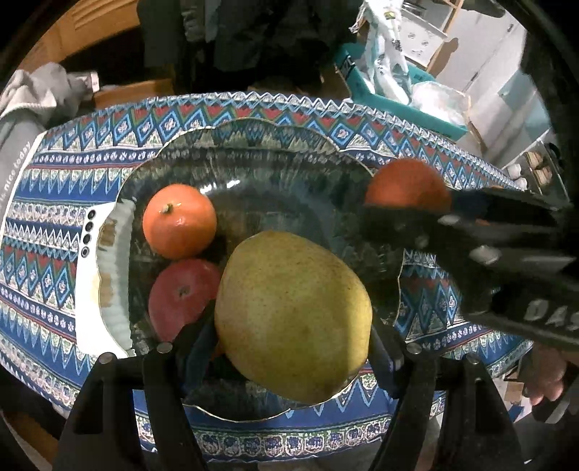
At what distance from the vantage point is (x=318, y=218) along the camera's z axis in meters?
0.205

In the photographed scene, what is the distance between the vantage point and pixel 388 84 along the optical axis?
36.7 cm

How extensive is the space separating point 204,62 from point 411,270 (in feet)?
1.953

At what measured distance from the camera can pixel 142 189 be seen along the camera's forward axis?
17.8cm

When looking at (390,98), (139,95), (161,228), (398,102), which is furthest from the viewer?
(139,95)

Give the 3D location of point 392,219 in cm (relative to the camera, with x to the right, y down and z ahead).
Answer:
(4.3, -1.0, 8.3)

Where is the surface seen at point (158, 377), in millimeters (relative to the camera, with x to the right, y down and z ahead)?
(-42, 43, 54)

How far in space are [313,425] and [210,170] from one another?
0.254 metres

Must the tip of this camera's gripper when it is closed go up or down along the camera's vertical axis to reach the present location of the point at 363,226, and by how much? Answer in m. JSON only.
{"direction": "up", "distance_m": 0.043}

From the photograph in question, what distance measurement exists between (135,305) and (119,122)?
0.236 m

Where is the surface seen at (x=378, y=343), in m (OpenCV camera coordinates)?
(0.036, 0.039, 0.077)

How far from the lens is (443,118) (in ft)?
1.296

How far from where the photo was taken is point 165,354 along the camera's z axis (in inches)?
2.55

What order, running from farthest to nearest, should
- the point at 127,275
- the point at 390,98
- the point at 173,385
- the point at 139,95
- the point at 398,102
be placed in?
the point at 139,95
the point at 390,98
the point at 398,102
the point at 127,275
the point at 173,385

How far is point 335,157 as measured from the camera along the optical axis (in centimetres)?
18.2

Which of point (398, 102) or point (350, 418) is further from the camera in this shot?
point (398, 102)

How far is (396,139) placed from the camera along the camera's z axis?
0.830 feet

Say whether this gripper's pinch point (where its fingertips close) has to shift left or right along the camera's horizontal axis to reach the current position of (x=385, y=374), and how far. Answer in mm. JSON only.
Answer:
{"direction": "right", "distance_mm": 37}

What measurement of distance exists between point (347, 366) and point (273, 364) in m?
0.027

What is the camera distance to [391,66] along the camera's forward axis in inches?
13.39

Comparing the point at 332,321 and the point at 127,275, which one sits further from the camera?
the point at 127,275

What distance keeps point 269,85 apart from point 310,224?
2.130 feet

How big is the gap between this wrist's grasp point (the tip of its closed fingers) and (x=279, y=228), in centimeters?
8.7

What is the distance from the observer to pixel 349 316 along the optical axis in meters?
0.075

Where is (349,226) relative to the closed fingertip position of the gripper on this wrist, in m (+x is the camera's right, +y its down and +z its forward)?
(0.055, -0.051, 0.061)

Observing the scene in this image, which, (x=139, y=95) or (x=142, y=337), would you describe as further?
(x=139, y=95)
